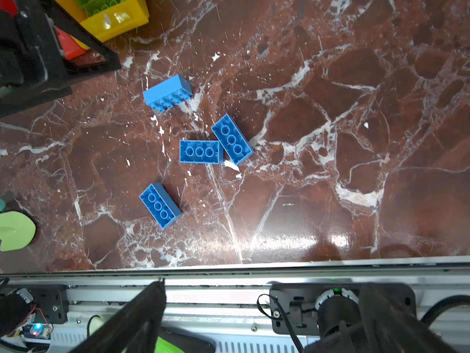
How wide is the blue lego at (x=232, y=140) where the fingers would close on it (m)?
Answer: about 0.034 meters
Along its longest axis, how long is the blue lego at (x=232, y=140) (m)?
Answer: about 0.065 meters
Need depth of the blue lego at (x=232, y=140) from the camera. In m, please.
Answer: about 0.296 meters
